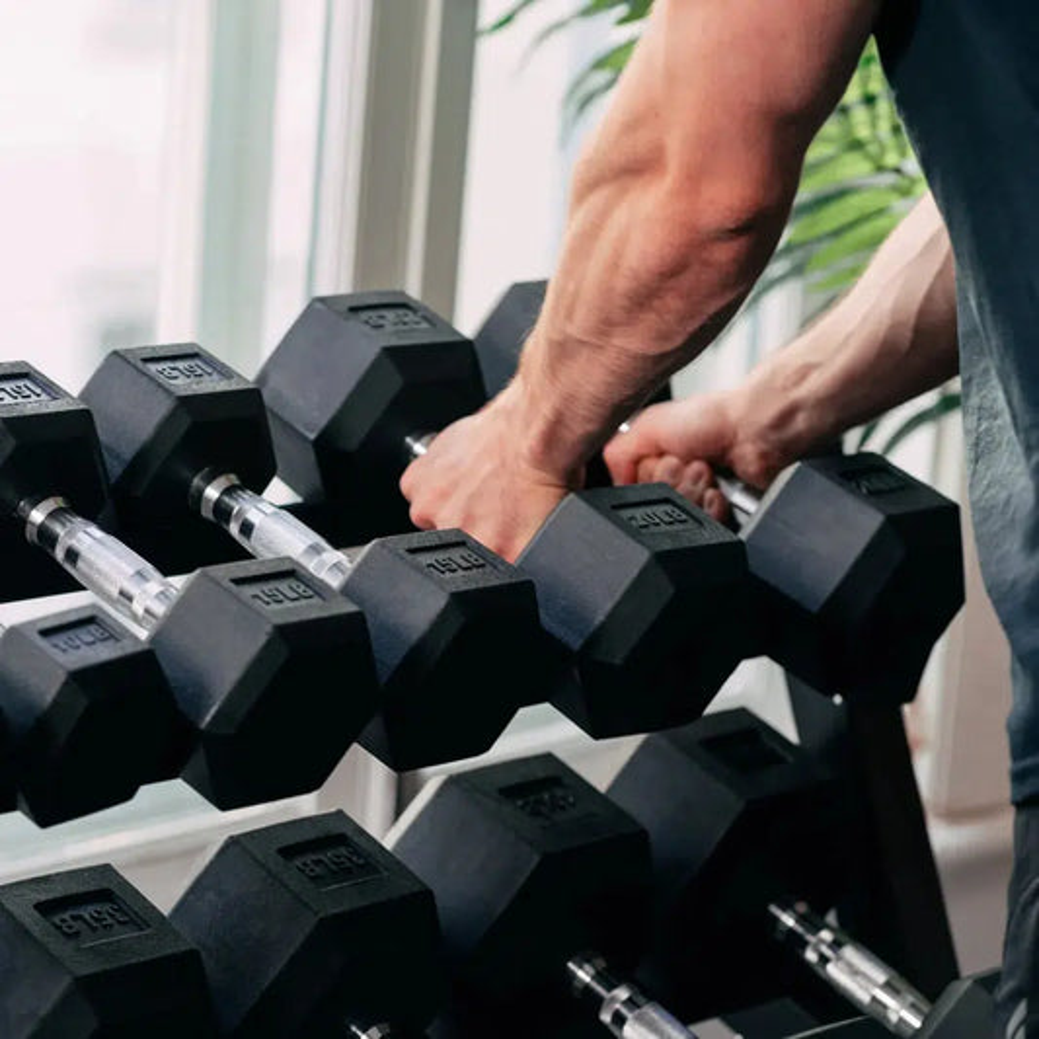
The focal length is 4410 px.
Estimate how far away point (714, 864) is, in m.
1.915
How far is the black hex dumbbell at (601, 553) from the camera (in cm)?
174.0
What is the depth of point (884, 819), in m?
1.924
